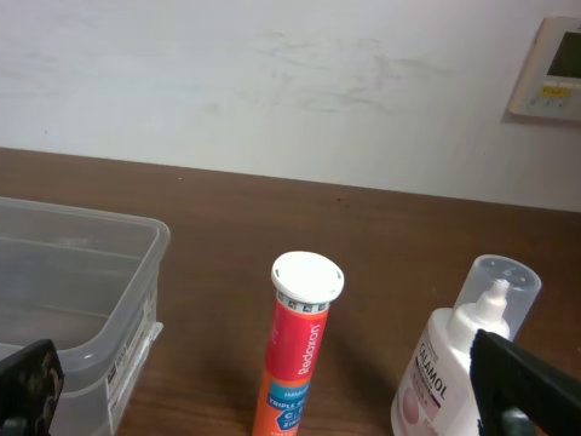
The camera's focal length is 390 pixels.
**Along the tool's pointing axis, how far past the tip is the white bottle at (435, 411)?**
0.082 m.

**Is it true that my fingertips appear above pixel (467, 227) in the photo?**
No.

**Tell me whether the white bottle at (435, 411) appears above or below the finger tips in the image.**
Below.

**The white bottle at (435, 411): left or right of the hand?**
Right.

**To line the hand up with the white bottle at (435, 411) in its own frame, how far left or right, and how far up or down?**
0.103 m right and 0.118 m down.

